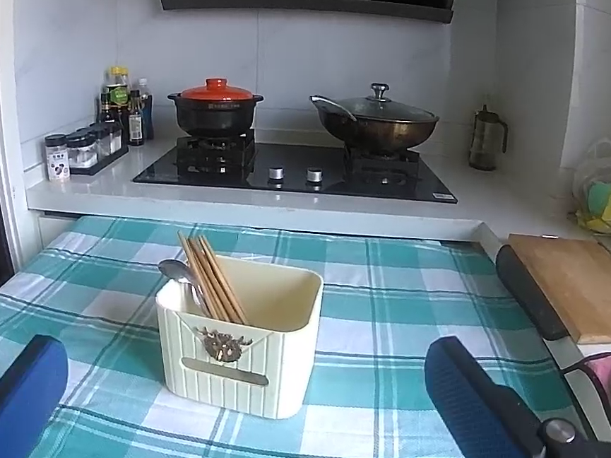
[request] To spot the wooden cutting board at pixel (599, 302) near the end of an edge-to-edge sweep of the photo, should the sweep begin at the left or right edge?
[reply] Left
[request] Would shoving the wooden chopstick at pixel (203, 242) leftward bring it closer to the middle of the picture?
[reply] No
